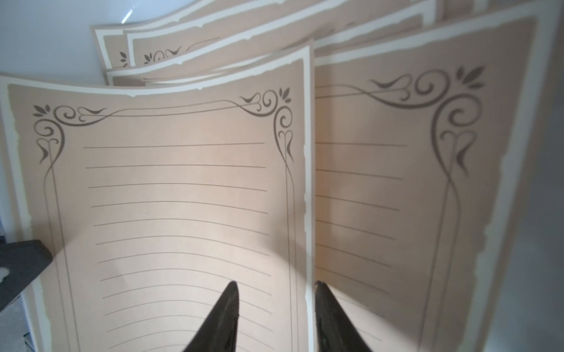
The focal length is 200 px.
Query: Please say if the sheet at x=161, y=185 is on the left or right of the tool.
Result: left
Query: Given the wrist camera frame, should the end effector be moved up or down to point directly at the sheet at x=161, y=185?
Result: up
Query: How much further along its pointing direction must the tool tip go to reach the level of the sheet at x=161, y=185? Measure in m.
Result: 0.052 meters
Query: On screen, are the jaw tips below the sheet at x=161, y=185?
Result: yes
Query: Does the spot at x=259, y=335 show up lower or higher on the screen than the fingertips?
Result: lower
